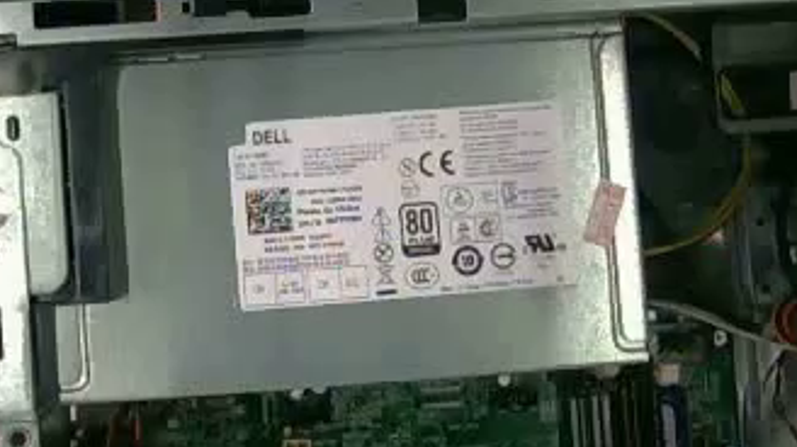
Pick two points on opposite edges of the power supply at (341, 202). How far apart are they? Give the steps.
Real size ~ 7.9 cm
Edge pixels: (331, 36), (353, 383)
Size in the image = sqrt((353 - 331)**2 + (383 - 36)**2) = 348 px
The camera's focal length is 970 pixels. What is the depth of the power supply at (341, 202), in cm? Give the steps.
Depth = focal length * real size / size in the image = 970 * 7.9 / 348 = 22.0 cm
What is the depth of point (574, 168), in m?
0.22
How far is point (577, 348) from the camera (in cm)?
22.2
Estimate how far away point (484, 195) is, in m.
0.22
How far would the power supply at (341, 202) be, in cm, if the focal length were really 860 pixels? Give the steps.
Depth = focal length * real size / size in the image = 860 * 7.9 / 348 = 19.5 cm
